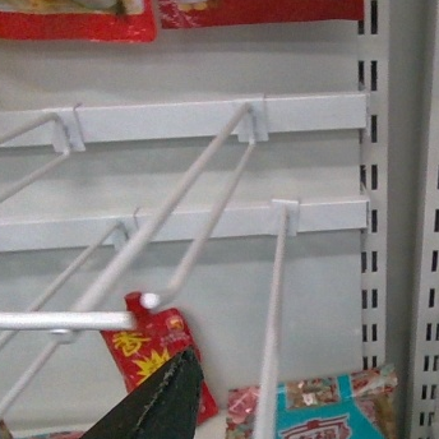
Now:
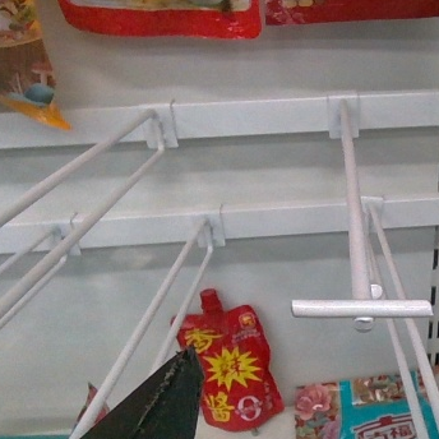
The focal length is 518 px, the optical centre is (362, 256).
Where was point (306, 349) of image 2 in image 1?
[238, 352]
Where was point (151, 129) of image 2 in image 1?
[55, 133]
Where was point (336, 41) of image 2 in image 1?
[242, 44]
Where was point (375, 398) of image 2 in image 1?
[306, 402]
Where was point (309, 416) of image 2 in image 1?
[241, 420]
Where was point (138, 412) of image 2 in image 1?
on the gripper
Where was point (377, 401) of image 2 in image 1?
[307, 405]
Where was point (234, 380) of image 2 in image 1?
hidden
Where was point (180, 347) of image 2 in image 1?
[107, 350]
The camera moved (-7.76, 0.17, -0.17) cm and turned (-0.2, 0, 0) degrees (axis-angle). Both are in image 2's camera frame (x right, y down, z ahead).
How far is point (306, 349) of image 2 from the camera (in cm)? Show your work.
In image 1: (238, 352)
Lens distortion: small
Without the rotation = (238, 352) rotated by (0.2, 0, 0) degrees = (238, 350)
Shift in x = 238 − 306 = -68 px
Pixels from centre = 238 − 362 = -124 px
Depth = (focal length × move right − pixels from centre × move ahead) ÷ shift = (518 × (-7.76) − (-124) × (-0.17)) ÷ (-68) = (-4019.68 − 21.08) ÷ (-68) = -4040.76 ÷ (-68) = 59.4 cm
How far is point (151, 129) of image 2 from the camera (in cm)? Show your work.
In image 1: (55, 133)
Lens distortion: small
Without the rotation = (55, 133) rotated by (0.2, 0, 0) degrees = (55, 131)
Shift in x = 55 − 151 = -96 px
Pixels from centre = 55 − 362 = -307 px
Depth = (focal length × move right − pixels from centre × move ahead) ÷ shift = (518 × (-7.76) − (-307) × (-0.17)) ÷ (-96) = (-4019.68 − 52.19) ÷ (-96) = -4071.87 ÷ (-96) = 42.4 cm
